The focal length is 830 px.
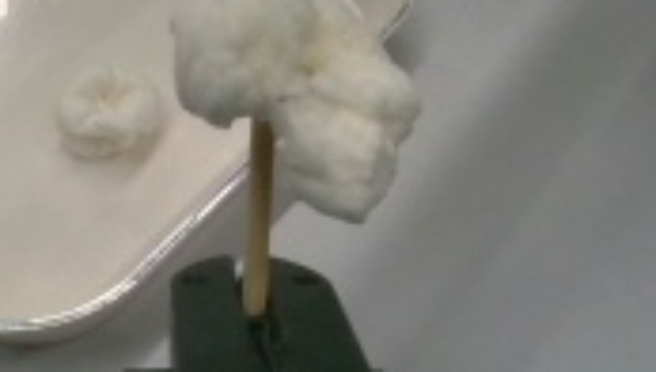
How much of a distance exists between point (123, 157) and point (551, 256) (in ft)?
0.317

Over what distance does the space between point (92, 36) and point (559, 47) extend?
0.121 meters

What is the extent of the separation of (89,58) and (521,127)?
4.23 inches

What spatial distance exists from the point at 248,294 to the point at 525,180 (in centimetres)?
12.0

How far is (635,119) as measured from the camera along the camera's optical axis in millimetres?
219

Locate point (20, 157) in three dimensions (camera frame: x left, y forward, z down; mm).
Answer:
(71, 184, -7)

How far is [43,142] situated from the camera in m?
0.188

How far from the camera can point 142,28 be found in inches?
8.55

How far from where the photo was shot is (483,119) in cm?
21.3

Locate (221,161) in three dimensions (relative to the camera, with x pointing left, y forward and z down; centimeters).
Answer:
(2.5, 19.2, -0.6)

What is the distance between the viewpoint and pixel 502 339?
0.569 feet

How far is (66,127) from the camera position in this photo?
178 millimetres

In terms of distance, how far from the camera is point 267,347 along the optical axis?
88mm

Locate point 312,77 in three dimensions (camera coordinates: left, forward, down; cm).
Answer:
(0.2, 7.9, -1.0)

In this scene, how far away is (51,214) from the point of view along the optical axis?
176 mm

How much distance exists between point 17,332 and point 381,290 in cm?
7.6

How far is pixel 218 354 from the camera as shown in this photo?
0.275 feet

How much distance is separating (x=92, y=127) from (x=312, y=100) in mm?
111
